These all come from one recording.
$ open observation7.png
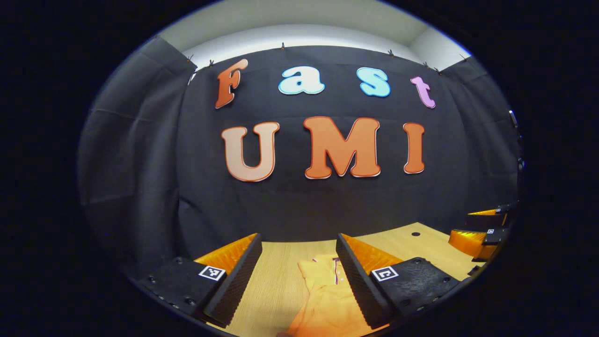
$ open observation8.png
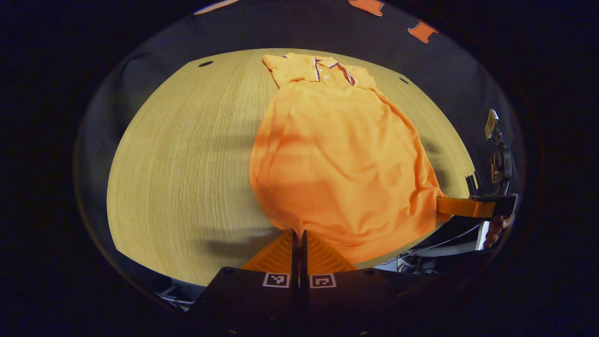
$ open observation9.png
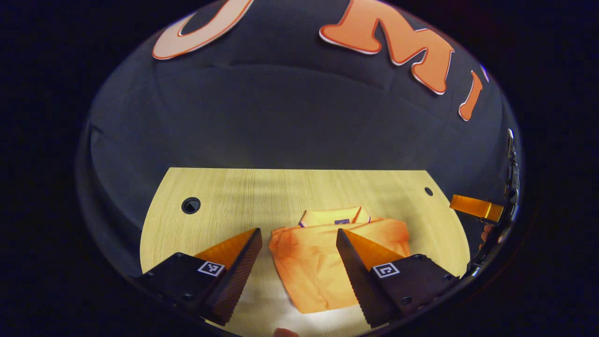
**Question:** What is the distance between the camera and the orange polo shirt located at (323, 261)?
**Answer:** about 9.8 inches

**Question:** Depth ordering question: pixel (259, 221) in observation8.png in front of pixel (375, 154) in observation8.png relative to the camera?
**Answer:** yes

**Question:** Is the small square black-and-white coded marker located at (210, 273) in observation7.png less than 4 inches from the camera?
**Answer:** yes

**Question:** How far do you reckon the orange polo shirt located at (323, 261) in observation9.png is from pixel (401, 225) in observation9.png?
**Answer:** about 10.0 inches

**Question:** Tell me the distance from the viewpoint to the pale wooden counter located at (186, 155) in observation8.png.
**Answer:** about 6.8 inches

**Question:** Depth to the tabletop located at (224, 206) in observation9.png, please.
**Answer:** about 13.0 inches

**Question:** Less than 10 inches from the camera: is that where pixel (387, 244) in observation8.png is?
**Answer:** yes

